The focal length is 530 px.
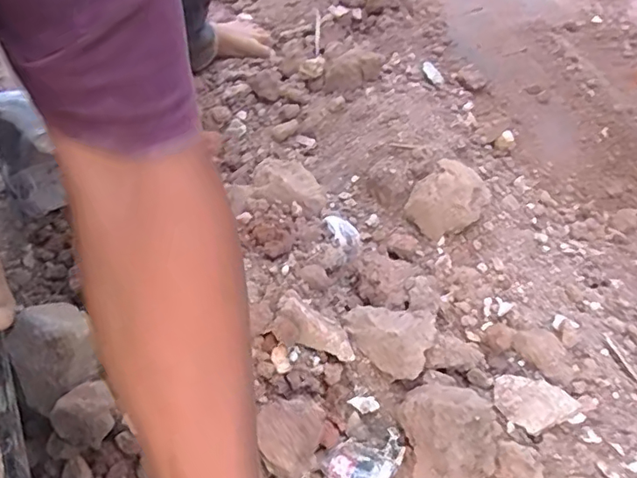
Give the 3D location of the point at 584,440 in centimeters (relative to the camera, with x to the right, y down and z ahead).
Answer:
(28.1, 21.3, 56.2)

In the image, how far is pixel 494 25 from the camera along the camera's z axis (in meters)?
1.314

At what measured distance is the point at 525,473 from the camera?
1.756 feet

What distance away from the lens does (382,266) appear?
0.669 m

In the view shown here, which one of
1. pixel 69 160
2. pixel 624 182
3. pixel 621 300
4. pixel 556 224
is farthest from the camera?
pixel 624 182

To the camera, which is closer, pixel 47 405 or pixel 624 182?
pixel 47 405

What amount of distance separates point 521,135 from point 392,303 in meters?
0.625

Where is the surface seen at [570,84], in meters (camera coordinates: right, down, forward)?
(0.571, -0.349, 1.202)

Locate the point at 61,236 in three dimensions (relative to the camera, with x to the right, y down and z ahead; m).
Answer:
(-0.379, -0.003, 0.785)

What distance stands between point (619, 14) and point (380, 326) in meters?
1.245

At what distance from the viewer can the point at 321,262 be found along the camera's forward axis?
2.260 feet

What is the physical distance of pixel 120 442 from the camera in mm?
545

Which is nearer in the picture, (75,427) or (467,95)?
(75,427)

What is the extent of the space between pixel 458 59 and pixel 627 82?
0.407 metres

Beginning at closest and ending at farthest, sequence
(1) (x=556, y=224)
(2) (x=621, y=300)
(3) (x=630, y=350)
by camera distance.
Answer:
(3) (x=630, y=350)
(2) (x=621, y=300)
(1) (x=556, y=224)

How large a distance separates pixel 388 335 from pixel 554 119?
30.98 inches

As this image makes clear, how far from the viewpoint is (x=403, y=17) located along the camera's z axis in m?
1.125

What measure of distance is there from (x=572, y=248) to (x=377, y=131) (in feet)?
1.209

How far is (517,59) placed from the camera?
1.242 meters

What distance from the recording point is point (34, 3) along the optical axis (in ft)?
0.692

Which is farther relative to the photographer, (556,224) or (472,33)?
(472,33)

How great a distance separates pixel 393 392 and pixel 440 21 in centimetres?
97.0

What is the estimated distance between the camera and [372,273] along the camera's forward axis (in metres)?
0.668
